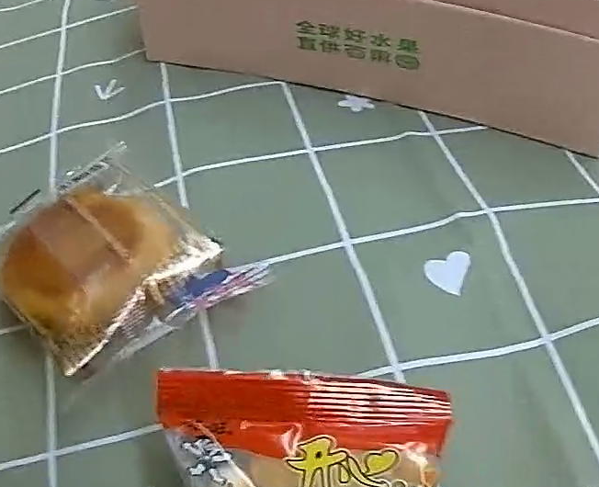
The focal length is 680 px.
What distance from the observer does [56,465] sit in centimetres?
17.4

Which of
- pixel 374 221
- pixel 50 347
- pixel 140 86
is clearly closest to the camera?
pixel 50 347

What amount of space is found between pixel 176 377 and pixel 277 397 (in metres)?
0.022

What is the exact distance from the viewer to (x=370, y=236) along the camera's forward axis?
22.3cm

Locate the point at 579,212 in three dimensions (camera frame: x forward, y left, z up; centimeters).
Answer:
(22.8, -9.8, 1.4)

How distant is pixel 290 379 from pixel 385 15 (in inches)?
6.17

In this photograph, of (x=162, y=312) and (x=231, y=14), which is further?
(x=231, y=14)

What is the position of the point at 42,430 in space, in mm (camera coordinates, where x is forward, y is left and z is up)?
(182, 75, -51)

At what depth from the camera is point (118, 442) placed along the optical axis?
178 millimetres

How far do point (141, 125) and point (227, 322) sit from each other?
0.366ft

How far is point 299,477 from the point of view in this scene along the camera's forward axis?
0.130m

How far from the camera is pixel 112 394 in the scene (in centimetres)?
18.9

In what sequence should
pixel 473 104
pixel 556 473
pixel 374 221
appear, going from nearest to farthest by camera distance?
pixel 556 473
pixel 374 221
pixel 473 104

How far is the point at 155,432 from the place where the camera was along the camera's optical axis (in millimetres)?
180

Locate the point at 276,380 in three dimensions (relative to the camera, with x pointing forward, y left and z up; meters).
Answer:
(0.143, 0.005, -0.029)

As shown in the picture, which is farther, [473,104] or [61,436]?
[473,104]

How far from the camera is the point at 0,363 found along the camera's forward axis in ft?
0.654

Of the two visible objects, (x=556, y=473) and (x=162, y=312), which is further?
(x=162, y=312)

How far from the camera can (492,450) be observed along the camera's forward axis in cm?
16.9

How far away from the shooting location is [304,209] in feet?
0.765

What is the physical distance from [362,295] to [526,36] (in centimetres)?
11.1

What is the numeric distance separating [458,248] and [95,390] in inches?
4.78

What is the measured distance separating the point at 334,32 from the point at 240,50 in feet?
0.149
